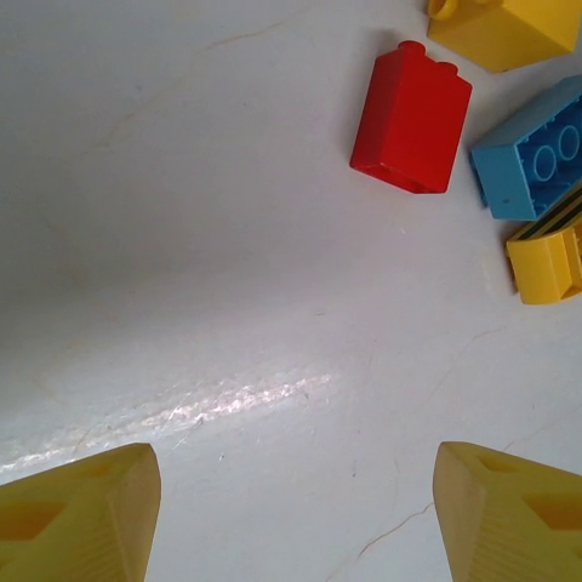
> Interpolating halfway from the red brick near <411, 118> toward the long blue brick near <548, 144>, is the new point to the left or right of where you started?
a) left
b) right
b
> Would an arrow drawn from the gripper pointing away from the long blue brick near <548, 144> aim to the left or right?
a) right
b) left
b
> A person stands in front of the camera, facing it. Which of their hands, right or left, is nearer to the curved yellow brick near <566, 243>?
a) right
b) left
b
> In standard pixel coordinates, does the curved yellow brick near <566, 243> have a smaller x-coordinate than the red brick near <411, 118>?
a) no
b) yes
a
